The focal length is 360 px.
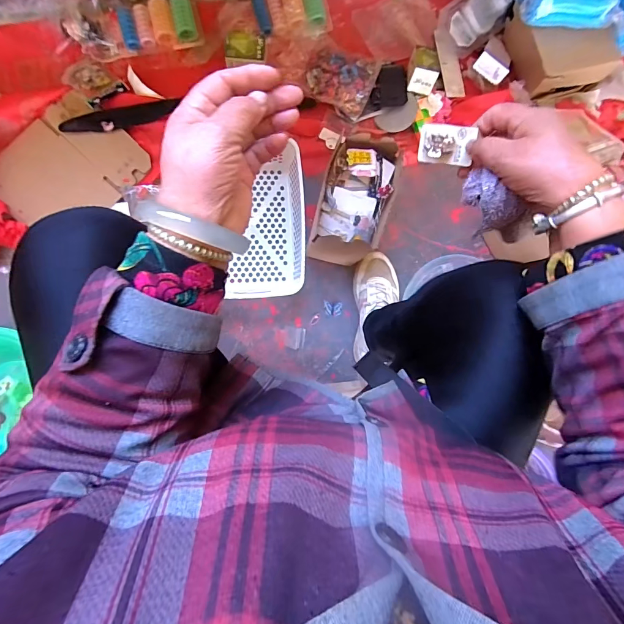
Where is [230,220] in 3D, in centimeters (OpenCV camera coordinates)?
(-5.5, -6.2, 24.4)

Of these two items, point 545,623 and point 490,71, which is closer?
point 545,623

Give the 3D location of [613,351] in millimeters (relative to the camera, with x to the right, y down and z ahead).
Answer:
(216, 28, 259)

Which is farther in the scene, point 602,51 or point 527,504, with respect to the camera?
point 602,51

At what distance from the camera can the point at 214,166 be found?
8.55 inches

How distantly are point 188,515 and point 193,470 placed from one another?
27 millimetres

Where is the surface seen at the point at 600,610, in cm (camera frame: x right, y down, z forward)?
(12.1, 12.5, 15.6)

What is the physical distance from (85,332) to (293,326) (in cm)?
55.4

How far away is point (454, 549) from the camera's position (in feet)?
0.621

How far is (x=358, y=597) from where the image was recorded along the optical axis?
0.143 m

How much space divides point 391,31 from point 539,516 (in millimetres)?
936

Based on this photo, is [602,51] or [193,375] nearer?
[193,375]

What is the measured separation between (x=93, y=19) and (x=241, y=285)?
1.858 feet

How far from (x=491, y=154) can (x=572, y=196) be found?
0.073 m

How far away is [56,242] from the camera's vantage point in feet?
0.925

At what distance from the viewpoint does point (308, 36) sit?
0.747m

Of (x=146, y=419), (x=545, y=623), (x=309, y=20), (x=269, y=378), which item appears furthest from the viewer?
(x=309, y=20)

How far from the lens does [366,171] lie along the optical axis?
2.020 ft

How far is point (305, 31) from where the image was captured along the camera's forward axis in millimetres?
742

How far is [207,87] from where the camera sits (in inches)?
9.37

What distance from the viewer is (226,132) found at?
0.219m

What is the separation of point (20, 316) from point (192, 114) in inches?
8.43

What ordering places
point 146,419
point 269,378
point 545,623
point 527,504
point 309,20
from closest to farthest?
point 545,623 < point 527,504 < point 146,419 < point 269,378 < point 309,20
